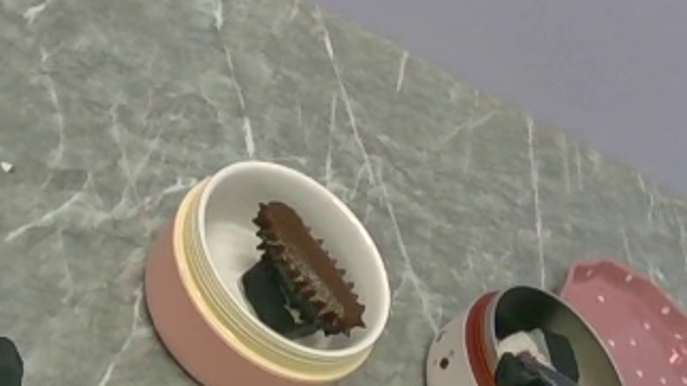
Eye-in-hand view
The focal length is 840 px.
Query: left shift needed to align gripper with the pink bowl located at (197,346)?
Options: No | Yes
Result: Yes
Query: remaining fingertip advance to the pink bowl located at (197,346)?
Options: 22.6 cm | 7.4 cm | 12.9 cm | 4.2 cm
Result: 12.9 cm
